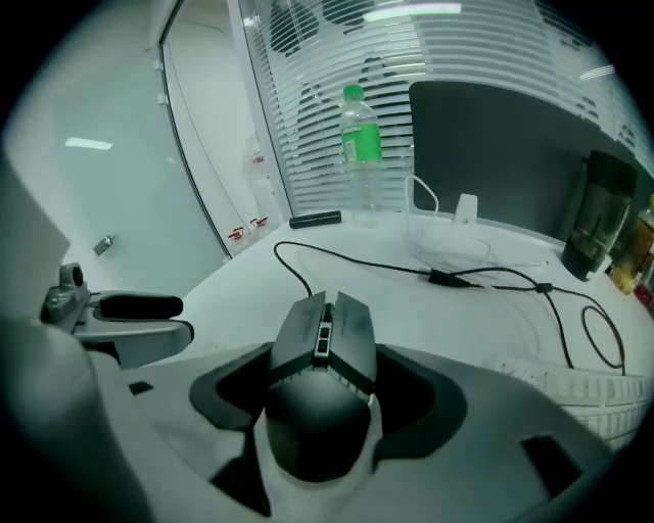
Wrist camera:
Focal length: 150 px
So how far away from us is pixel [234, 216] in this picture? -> 123 centimeters.
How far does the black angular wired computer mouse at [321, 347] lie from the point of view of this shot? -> 9 centimeters.
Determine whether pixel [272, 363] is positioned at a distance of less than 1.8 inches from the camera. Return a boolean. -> False
